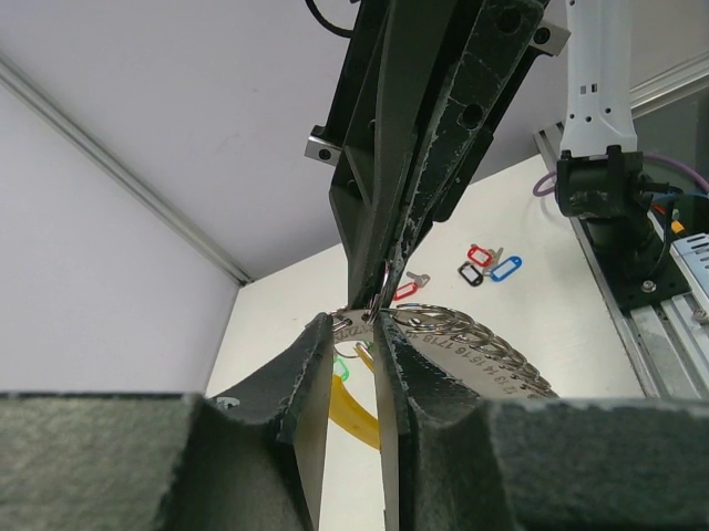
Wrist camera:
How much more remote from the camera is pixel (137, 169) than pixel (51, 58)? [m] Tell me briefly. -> Roughly 0.152 m.
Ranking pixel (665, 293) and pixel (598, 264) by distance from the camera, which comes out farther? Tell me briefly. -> Probably pixel (598, 264).
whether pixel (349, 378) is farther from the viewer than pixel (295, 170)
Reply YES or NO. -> NO
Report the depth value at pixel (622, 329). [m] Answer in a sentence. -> It's about 0.470 m away.
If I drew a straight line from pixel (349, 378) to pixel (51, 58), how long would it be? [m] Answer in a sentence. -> It comes to 0.729 m.
